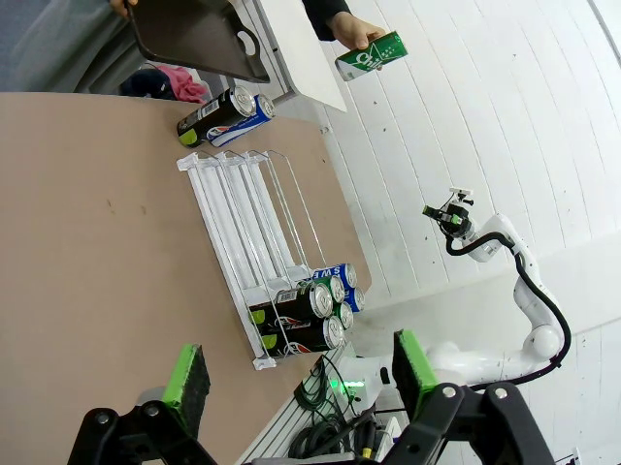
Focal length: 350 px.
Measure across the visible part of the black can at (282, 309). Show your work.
Real span ~ 13.7 cm
Endpoints: (251, 317), (331, 297)
Span in pixels = sqrt((331 - 251)**2 + (317 - 297)**2) = 82 px
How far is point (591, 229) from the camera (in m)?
1.61
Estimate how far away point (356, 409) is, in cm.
108.8
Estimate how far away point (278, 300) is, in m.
0.55
